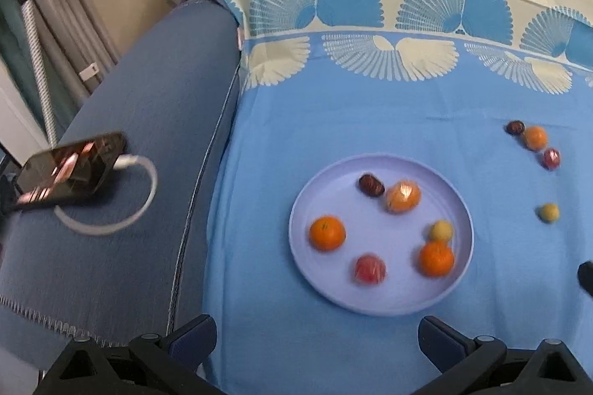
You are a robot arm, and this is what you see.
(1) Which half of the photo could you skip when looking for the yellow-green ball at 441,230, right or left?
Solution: left
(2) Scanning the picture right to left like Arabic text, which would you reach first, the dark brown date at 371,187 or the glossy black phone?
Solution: the dark brown date
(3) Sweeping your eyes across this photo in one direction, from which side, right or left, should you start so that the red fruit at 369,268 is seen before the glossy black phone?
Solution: right
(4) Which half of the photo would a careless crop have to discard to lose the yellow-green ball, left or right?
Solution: right
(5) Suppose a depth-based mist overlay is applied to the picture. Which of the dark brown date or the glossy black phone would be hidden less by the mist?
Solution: the glossy black phone
